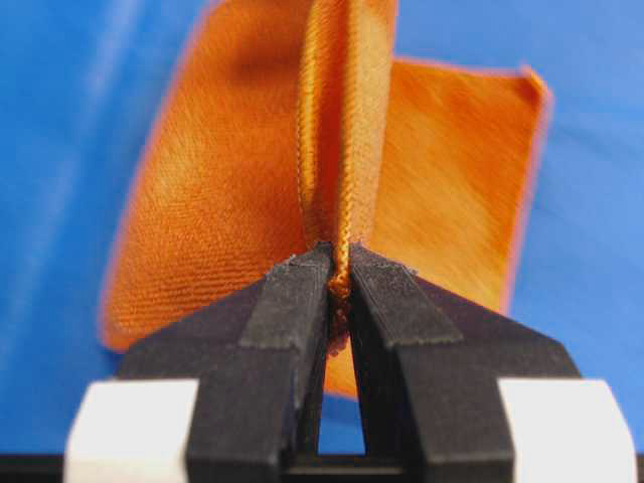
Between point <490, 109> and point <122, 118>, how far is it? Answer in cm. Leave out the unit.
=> 16.3
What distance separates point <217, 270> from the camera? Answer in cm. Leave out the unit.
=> 23.4
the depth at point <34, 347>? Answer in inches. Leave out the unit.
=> 10.0
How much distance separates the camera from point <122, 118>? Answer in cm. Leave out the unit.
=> 29.0
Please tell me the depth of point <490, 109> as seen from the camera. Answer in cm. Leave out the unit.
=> 27.1
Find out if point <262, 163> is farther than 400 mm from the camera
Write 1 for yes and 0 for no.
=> 0
